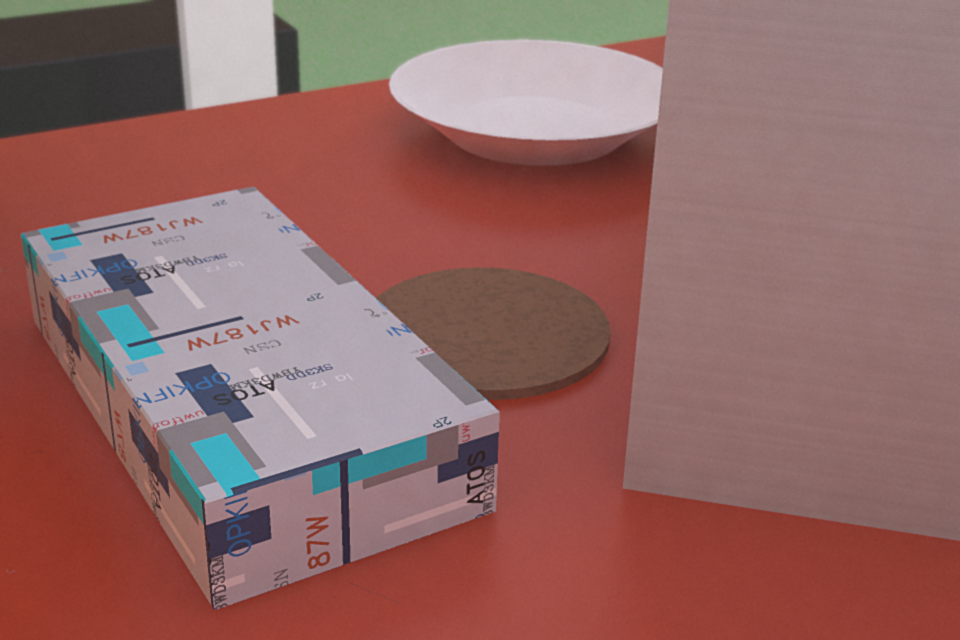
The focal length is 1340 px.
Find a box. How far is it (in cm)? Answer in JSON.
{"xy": [258, 391], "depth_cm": 39.0}
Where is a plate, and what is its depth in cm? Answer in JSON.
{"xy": [532, 98], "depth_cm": 70.8}
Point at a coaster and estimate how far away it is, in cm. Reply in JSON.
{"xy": [504, 328], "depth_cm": 49.3}
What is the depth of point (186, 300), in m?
0.437
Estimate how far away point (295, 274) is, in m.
0.455
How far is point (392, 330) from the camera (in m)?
0.423
